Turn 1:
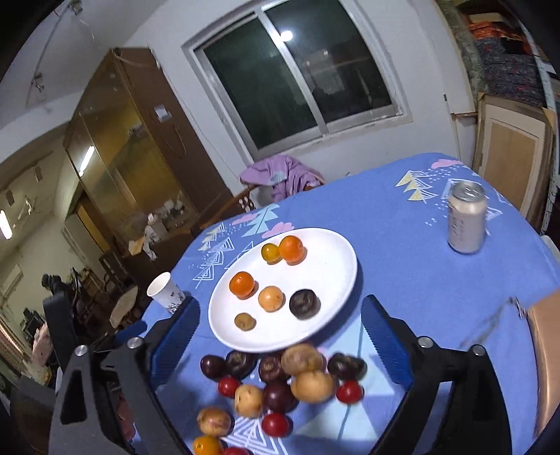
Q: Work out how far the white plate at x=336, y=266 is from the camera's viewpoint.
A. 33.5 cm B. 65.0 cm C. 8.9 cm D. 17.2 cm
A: A
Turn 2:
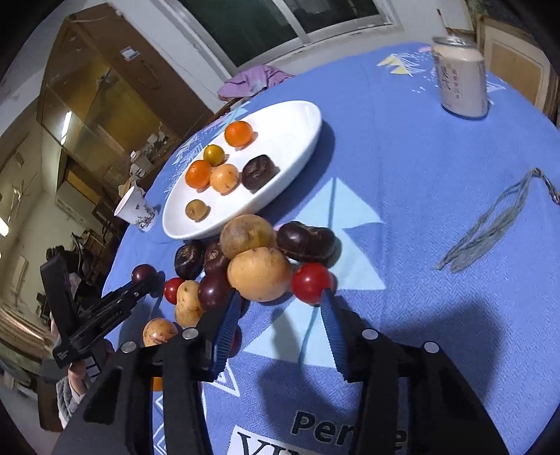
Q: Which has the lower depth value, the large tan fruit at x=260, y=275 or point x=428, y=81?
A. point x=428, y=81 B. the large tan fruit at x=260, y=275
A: B
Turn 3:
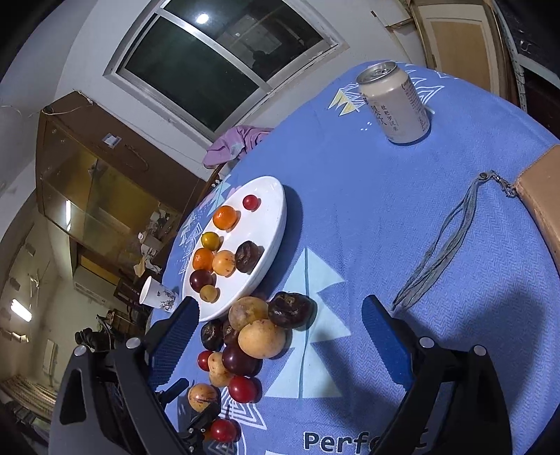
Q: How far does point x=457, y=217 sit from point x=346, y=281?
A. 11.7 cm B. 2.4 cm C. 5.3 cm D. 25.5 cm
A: A
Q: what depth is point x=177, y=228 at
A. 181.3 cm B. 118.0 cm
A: B
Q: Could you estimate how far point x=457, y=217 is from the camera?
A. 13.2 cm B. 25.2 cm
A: A
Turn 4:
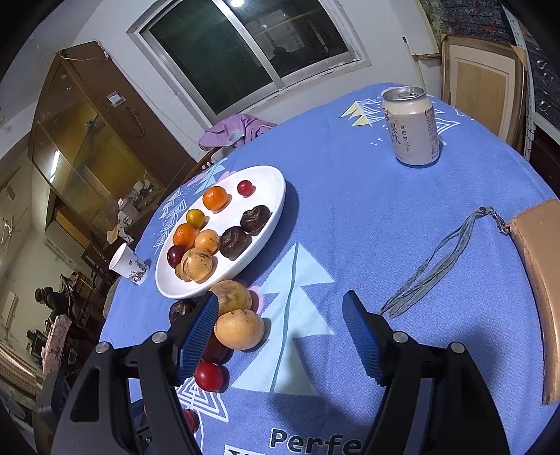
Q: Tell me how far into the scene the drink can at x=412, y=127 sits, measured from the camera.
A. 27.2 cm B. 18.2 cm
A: B
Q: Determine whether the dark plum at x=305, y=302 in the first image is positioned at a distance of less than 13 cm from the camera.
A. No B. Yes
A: A
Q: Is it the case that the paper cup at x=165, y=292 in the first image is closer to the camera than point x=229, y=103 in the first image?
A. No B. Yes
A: B
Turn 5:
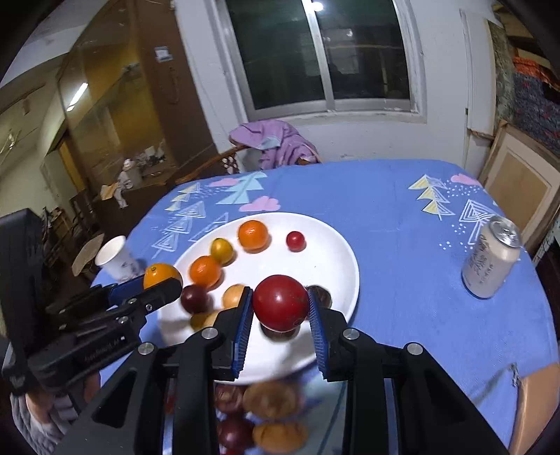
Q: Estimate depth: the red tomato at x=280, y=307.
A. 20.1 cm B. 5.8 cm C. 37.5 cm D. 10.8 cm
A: D
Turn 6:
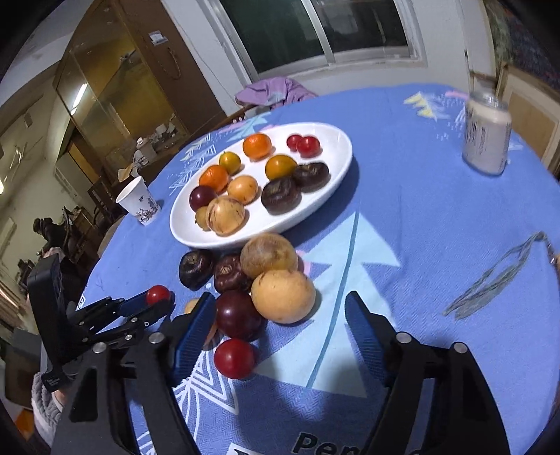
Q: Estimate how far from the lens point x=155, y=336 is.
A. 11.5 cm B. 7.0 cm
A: B
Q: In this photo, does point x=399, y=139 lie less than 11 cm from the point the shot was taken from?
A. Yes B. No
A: B
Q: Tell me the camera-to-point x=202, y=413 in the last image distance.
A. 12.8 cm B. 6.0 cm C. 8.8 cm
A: A
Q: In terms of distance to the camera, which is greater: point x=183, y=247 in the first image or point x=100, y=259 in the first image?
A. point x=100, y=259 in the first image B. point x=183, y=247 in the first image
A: A
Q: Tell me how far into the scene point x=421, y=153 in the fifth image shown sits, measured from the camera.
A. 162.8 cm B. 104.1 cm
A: B
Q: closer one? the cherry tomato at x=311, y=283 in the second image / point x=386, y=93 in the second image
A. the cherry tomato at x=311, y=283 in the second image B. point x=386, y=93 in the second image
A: A
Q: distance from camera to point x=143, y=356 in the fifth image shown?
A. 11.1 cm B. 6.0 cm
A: B
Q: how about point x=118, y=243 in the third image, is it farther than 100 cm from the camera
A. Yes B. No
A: A
